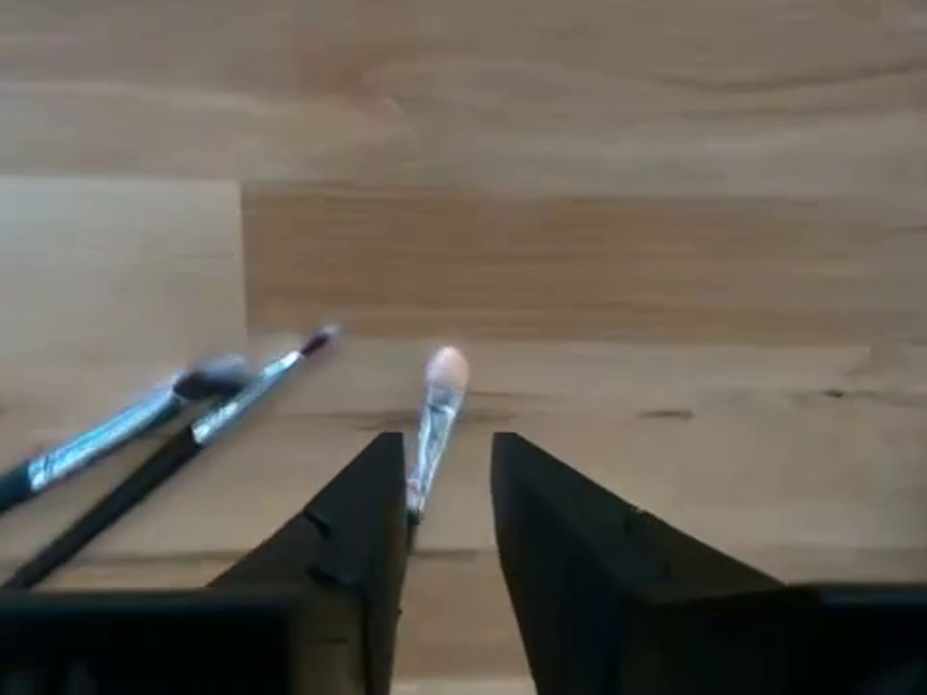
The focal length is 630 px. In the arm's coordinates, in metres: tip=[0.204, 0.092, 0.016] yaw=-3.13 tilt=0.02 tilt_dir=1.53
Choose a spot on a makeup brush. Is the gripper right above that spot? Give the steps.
Makeup brush: pixel (449, 363)
Where the gripper would land: (444, 377)
Error right in the picture ≈ 0.001 m
Error up in the picture ≈ 0.003 m
Picture right, in the arm's axes = (cos(yaw), sin(yaw)) = (cos(-3.13), sin(-3.13)) = (-1.000, -0.012)
Picture up, in the arm's axes = (-sin(yaw), cos(yaw)) = (0.012, -1.000)
Move = error right × picture right + error up × picture up = 0.001 × (-1.000, -0.012) + 0.003 × (0.012, -1.000) = (-0.001, -0.003) m
Goal = tip + move = (0.204, 0.092) + (-0.001, -0.003) = (0.203, 0.089) m
Distance to move = √((-0.001)² + (-0.003)²) = 0.003 m
Lined up (within 0.02 m)? 0.003 < 0.02, so yes
